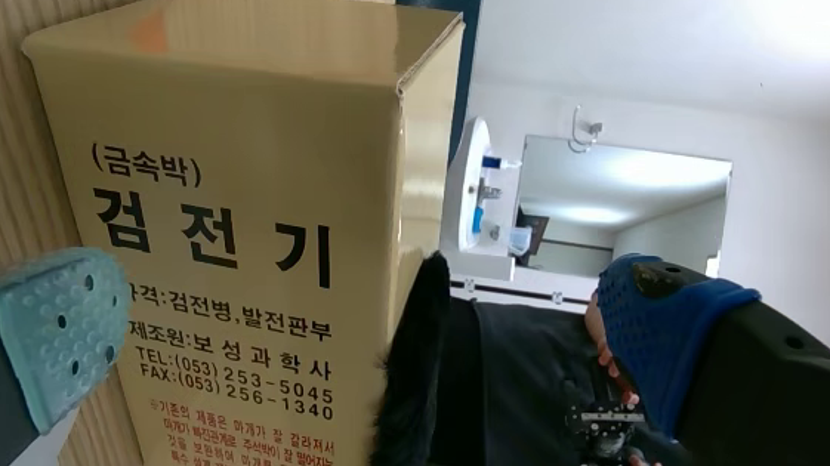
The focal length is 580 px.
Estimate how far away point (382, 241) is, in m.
0.151
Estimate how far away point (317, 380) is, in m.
0.184
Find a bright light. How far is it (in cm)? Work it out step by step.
Position in the image: (639, 169)
Opposite edges: (608, 168), (728, 172)
Size in the image = sqrt((728 - 608)^2 + (172 - 168)^2) = 120 px
True size ≈ 55.9 cm
Depth = focal length * true size / size in the image = 580 * 55.9 / 120 = 270.2 cm
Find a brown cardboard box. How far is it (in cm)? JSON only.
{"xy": [252, 136], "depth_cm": 14.3}
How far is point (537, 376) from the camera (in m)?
1.095
